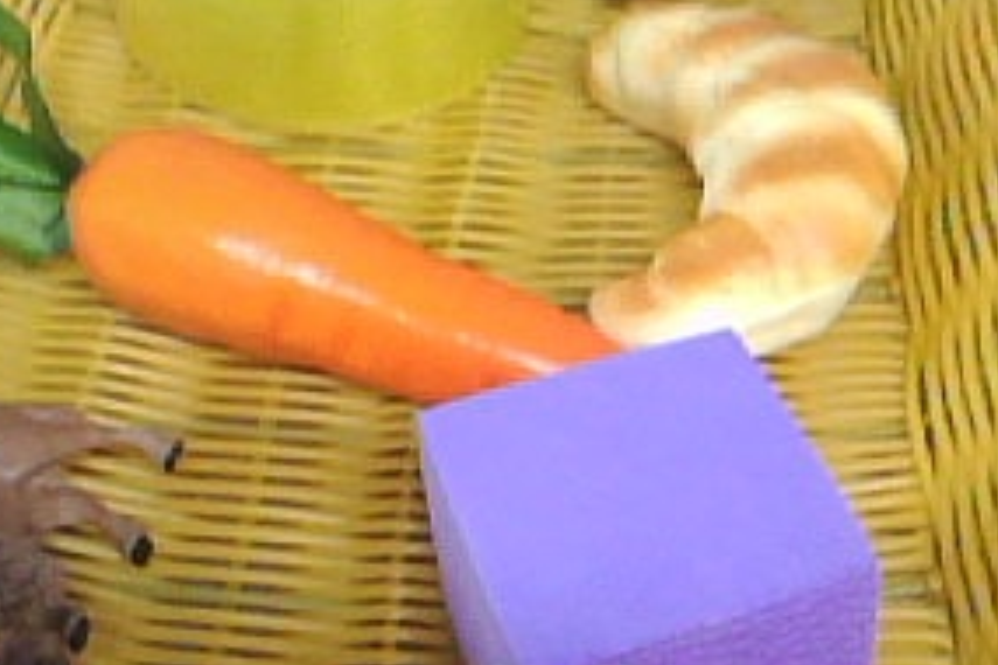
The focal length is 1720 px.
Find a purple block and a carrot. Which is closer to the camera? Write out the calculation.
Purple block: at (639, 505), depth ≈ 27.0 cm
Carrot: at (201, 239), depth ≈ 34.5 cm
Compare the depths: 27.0 < 34.5
Closer to the camera: purple block
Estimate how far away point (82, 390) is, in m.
0.354
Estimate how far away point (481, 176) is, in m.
0.410
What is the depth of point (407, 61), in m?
0.410
